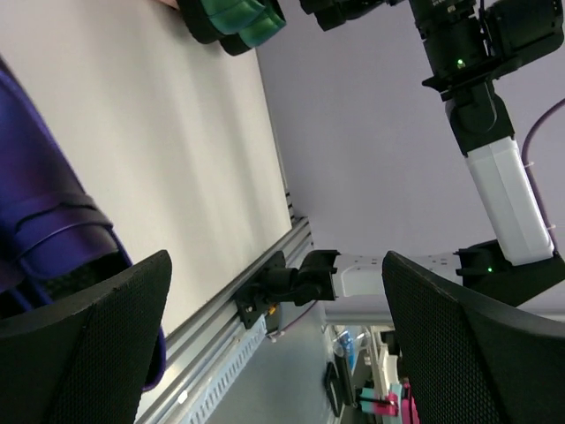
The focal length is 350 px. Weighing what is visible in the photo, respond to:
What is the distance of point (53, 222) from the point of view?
0.749 ft

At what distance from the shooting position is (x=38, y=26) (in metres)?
0.317

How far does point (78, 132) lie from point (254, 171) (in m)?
0.374

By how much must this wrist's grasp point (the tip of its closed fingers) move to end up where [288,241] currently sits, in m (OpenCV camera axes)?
(0.014, 0.045, 0.643)

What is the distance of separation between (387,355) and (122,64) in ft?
5.098

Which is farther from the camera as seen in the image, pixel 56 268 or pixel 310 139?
pixel 310 139

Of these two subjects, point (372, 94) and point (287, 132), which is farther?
point (287, 132)

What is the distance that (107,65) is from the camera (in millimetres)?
383

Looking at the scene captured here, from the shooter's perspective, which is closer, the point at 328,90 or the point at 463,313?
the point at 463,313

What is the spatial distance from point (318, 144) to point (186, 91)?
0.419 meters

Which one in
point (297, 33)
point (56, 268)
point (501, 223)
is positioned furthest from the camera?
point (297, 33)

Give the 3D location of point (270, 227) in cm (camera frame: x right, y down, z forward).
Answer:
(-2.7, 2.8, 72.6)

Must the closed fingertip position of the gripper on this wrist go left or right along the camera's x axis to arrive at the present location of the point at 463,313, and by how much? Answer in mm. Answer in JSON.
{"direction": "right", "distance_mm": 47}

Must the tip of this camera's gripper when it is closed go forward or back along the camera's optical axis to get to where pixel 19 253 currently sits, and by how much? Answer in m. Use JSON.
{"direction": "forward", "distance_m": 0.064}

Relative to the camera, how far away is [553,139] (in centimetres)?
68.3

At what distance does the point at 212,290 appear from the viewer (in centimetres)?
51.7

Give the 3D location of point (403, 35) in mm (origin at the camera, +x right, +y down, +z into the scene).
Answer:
(256, -381, 735)

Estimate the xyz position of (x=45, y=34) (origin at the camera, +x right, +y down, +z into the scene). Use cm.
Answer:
(-22.3, -16.9, 32.2)

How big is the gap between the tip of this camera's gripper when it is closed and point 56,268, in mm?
156

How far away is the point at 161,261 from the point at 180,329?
1.145 ft

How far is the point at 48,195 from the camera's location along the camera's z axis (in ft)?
0.777

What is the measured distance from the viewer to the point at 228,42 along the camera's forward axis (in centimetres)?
55.6

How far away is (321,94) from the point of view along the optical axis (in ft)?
2.703

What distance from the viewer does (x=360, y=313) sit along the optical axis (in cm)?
93.9

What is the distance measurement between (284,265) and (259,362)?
20.4cm

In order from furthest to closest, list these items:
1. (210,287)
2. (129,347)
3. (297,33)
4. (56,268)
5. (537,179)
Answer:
(297,33)
(537,179)
(210,287)
(56,268)
(129,347)

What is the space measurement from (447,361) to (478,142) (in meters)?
0.385
